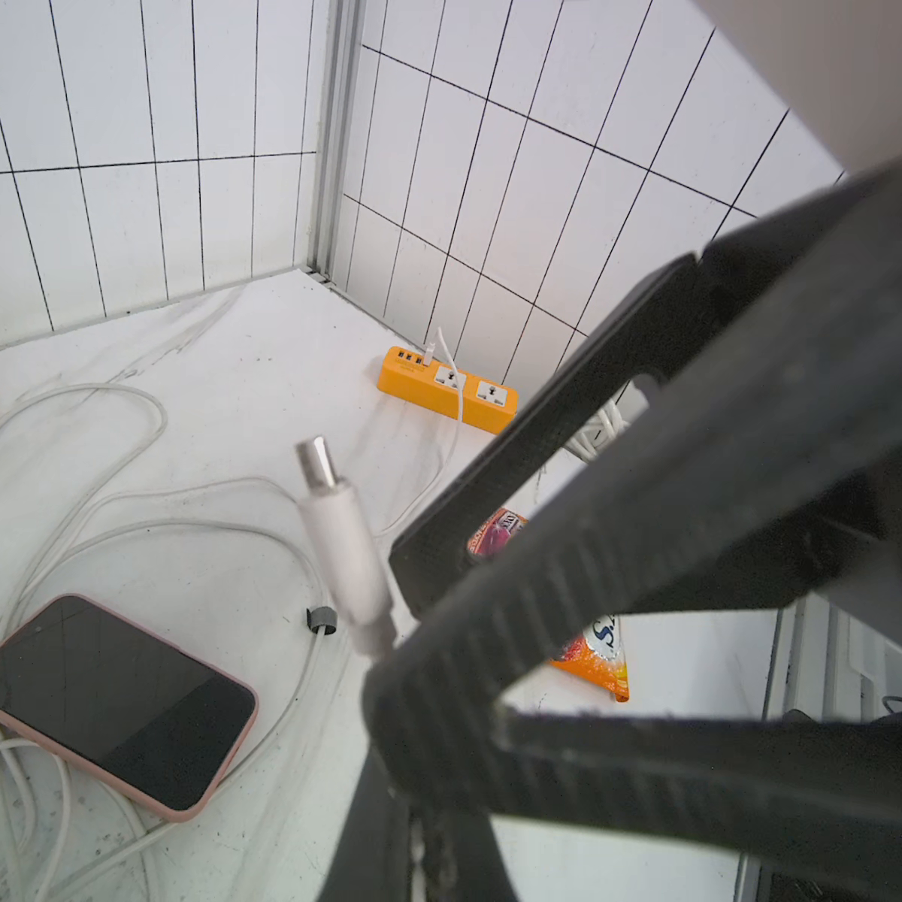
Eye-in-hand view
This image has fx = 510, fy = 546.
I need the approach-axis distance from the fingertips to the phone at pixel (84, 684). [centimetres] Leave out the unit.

13.4

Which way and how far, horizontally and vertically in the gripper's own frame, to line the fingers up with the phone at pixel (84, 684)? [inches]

left by 6.7 / down by 5.8

